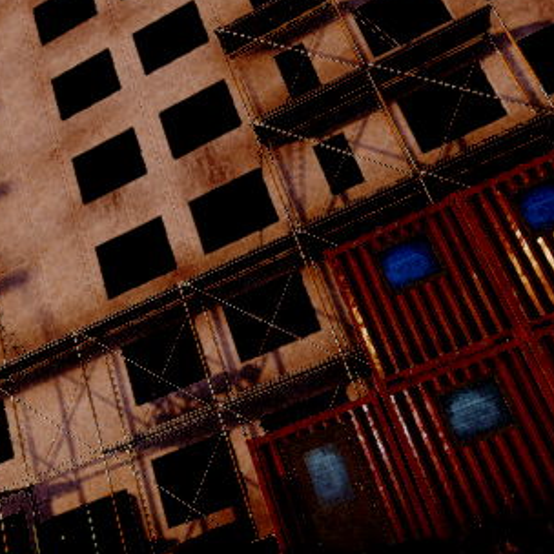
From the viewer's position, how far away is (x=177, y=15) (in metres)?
23.9

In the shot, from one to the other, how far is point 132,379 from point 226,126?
1174 cm

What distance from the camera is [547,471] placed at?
8910 millimetres

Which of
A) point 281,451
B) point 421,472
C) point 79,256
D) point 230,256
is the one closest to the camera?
point 421,472

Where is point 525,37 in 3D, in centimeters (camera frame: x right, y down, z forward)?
(794, -766, 1864)

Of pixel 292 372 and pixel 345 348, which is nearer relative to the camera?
pixel 292 372

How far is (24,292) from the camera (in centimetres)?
2218

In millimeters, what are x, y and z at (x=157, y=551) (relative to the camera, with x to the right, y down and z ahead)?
(-3783, 8672, 18553)

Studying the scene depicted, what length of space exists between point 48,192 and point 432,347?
18.1 meters

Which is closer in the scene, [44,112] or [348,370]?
[348,370]

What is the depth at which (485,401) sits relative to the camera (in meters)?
9.33

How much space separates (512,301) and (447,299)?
40.1 inches

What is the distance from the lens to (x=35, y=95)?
79.4 ft

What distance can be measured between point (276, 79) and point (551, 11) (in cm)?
917

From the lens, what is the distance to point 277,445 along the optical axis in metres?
10.1

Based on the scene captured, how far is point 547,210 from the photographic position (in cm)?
967

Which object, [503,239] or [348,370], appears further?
[348,370]

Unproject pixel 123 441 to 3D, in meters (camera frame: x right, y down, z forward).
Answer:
(-5.20, 5.56, 19.69)

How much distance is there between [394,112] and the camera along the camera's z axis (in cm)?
1937

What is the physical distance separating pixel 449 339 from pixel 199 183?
13.3 m

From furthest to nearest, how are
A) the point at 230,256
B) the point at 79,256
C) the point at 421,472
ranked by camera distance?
1. the point at 79,256
2. the point at 230,256
3. the point at 421,472

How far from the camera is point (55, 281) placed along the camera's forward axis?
71.7 feet

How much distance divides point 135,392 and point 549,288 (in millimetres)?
14685
